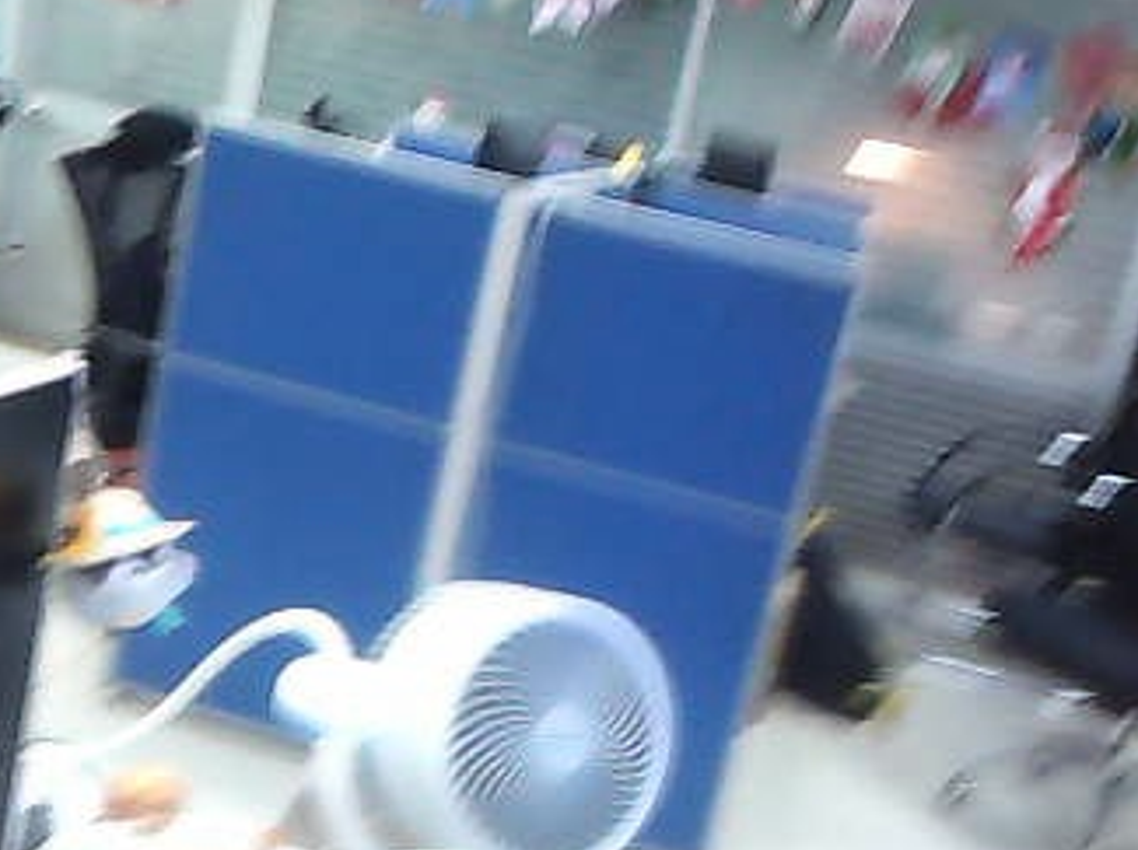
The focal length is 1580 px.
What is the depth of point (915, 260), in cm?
472.2
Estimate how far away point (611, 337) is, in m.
2.757
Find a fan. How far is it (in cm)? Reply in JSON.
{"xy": [491, 753], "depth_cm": 108.7}
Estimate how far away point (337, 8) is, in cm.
480.2
